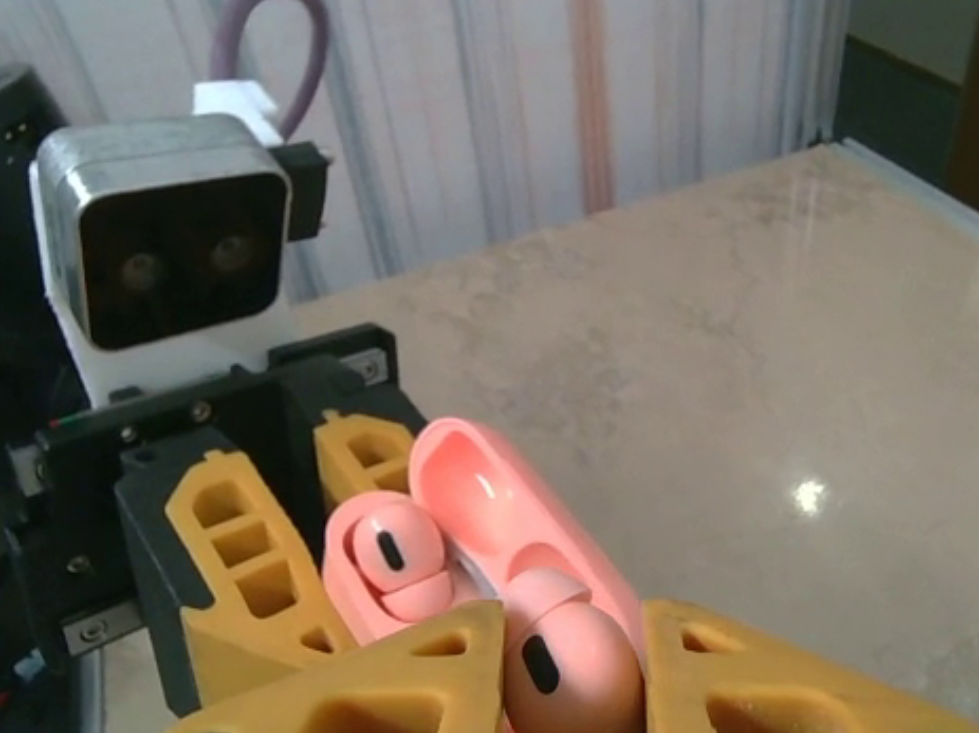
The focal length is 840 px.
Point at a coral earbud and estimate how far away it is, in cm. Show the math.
Position in the image: (398, 552)
Edge pixels: (368, 581), (443, 543)
Apparent size = √((443 − 368)² + (581 − 543)²) = 84 px
Physical size ≈ 1.5 cm
Depth = focal length × physical size / apparent size = 840 × 1.5 / 84 = 15.0 cm
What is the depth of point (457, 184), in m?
0.788
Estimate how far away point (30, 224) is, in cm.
22.4
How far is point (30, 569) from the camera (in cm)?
18.6
